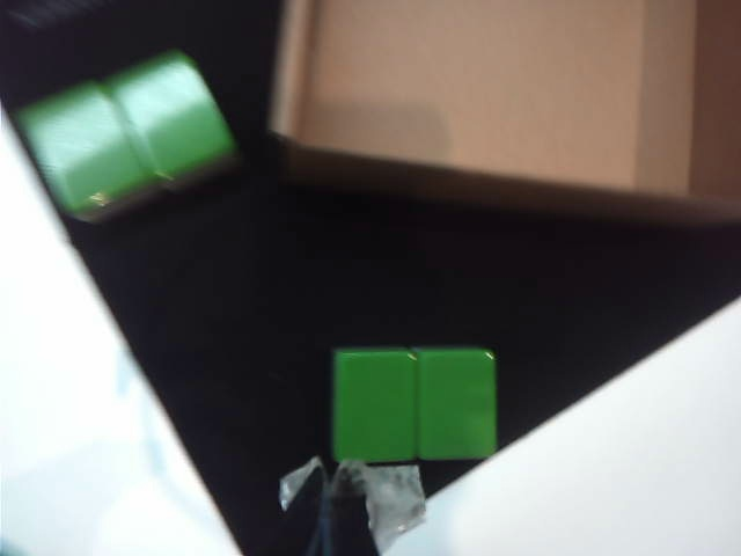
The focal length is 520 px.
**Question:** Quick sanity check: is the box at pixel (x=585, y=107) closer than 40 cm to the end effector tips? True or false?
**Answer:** true

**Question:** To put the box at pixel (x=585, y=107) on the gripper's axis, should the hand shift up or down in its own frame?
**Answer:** up

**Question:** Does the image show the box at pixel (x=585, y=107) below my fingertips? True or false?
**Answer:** false

